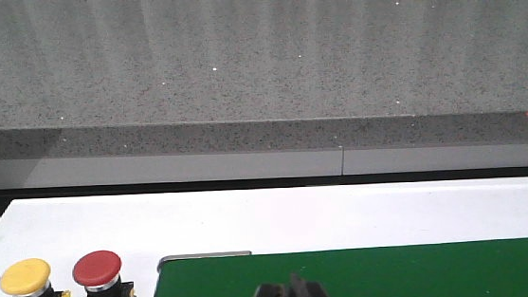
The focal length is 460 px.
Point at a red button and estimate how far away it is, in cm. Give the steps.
Location: (97, 268)
Endpoints: (74, 268), (119, 268)
Apparent size = 119 - 74 = 45 px
Actual size ≈ 3.7 cm
Distance = focal length × actual size / apparent size = 460 × 3.7 / 45 = 37.8 cm
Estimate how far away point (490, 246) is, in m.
0.398
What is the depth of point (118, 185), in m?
0.590
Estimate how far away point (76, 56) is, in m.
0.695
